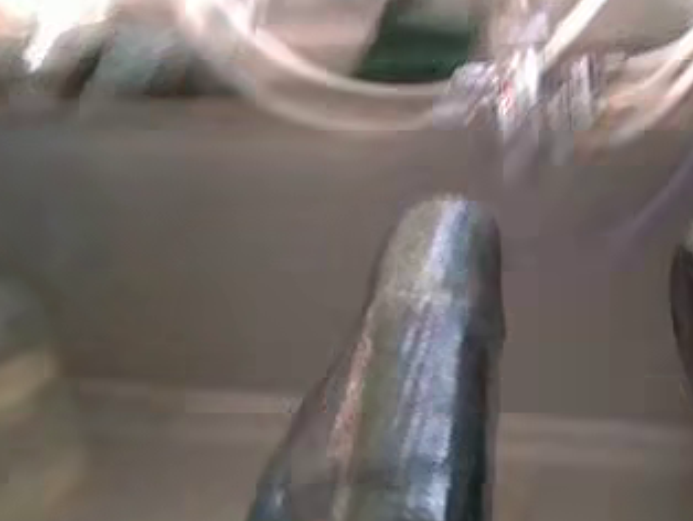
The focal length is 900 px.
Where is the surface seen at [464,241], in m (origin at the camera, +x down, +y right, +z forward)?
(-0.002, 0.011, 0.082)

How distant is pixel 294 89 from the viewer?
1.643 ft

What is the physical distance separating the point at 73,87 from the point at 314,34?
0.512 feet

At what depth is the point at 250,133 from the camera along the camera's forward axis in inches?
20.56

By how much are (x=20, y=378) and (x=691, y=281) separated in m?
0.521

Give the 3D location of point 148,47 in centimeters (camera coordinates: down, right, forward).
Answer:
(-12.8, -11.6, 54.5)

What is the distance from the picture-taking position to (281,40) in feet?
1.618

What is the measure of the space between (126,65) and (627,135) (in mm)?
297

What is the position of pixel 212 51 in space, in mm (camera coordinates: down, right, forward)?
(-122, -76, 525)

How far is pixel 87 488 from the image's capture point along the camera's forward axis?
1.929 ft

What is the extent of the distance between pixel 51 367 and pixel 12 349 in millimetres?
26

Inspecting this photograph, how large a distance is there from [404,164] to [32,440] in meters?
0.283

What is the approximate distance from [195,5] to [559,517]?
35.8cm

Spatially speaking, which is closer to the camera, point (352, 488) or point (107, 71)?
point (352, 488)

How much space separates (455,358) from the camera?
2.61 inches

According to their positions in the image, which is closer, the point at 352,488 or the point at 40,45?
the point at 352,488

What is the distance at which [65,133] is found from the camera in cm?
56.5

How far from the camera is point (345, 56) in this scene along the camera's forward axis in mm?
495

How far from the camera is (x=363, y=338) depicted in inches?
2.78

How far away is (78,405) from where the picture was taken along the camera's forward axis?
0.635m
